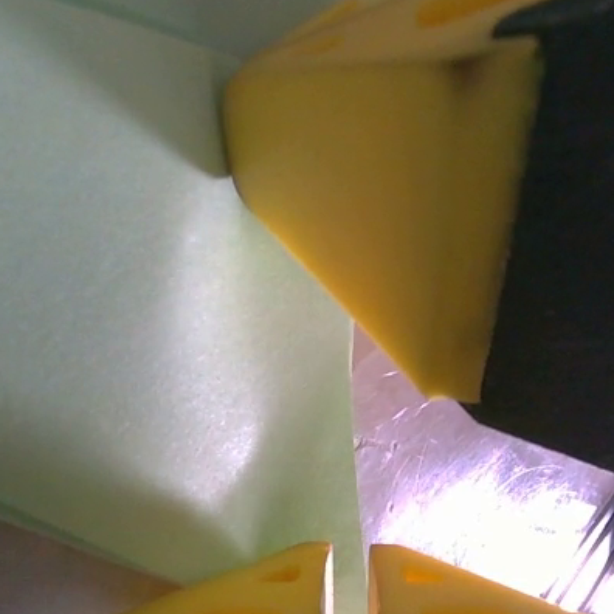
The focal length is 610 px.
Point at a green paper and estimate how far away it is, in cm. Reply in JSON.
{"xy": [103, 362], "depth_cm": 6.6}
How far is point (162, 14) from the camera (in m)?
0.062
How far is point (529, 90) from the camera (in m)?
0.039
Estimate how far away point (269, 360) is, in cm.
8.4
